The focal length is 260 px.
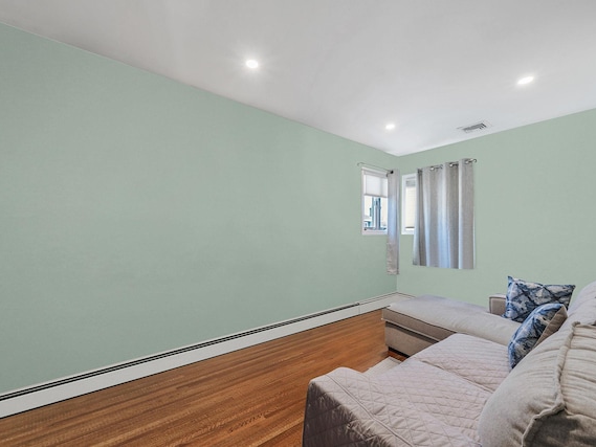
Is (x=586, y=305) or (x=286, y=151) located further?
(x=286, y=151)

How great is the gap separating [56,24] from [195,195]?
1.46 m

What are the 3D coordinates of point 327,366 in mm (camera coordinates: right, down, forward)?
(271, 1313, 2366)

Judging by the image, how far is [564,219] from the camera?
2.96 meters

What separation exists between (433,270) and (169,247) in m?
3.81

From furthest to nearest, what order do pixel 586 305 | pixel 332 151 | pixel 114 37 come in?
1. pixel 332 151
2. pixel 114 37
3. pixel 586 305

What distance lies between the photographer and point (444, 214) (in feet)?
12.9

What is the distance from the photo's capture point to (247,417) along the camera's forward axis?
173 cm

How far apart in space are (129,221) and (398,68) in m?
2.59

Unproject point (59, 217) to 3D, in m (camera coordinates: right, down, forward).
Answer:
(-1.76, -0.05, 1.92)

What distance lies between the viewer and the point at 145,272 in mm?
2232

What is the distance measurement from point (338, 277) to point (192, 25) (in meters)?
3.16

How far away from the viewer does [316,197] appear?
3.44 meters

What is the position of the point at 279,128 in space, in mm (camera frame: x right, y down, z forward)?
(-222, -1139, 3079)

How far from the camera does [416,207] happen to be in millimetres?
4248

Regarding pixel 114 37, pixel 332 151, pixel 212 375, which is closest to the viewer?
pixel 114 37

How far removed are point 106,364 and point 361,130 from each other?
12.0 ft

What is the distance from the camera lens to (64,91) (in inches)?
76.2

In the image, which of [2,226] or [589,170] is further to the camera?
[589,170]

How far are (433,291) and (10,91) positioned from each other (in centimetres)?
514

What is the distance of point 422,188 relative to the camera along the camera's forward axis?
4204 millimetres

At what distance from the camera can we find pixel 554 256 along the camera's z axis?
3028 mm

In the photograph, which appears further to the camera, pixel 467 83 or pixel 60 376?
pixel 467 83
